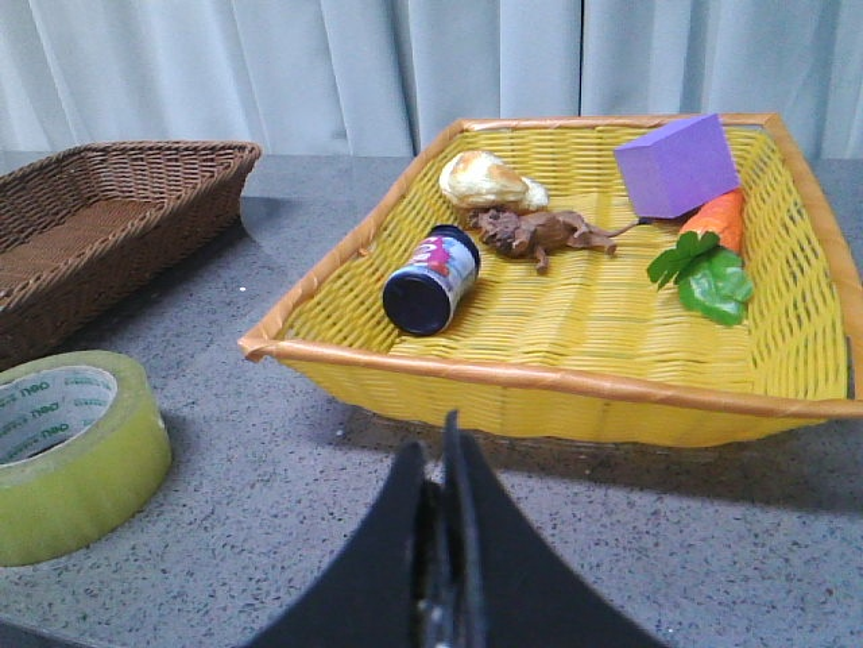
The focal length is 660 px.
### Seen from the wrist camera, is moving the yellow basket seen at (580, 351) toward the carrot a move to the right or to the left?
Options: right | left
right

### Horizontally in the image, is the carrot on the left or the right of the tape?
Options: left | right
right

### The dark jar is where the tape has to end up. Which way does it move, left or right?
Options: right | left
right

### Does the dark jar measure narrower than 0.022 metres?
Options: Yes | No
No

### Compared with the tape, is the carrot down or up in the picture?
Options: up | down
up

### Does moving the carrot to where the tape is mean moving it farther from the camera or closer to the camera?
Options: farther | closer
closer

